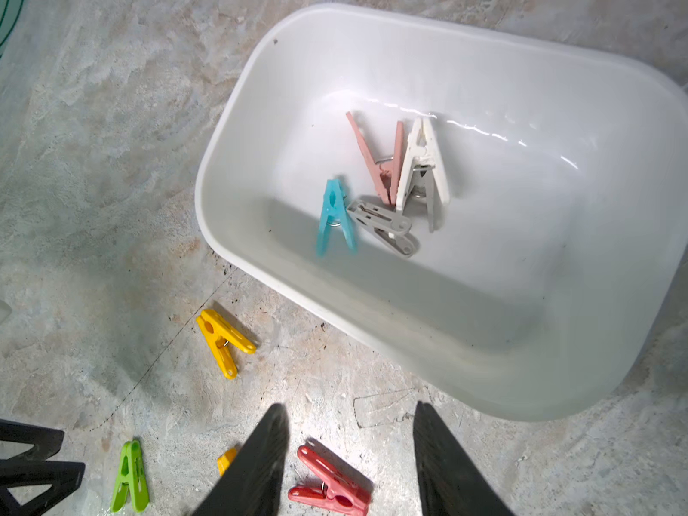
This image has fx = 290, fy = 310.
Straight-line range from the fingertips to the pink peg @ 373,164: 16 cm.
Pointing the fingers straight at the red peg @ 330,487 calls for a shift of 1 cm left and 13 cm down.
The left/right displacement of the white peg @ 423,159 relative to the tool tip is 5 cm right.
The teal peg @ 334,218 sits 15 cm from the gripper's fingertips.
The side of the gripper that the grey peg @ 383,226 is on is the right.
The approach depth from the fingertips to the grey peg @ 383,226 is about 13 cm.
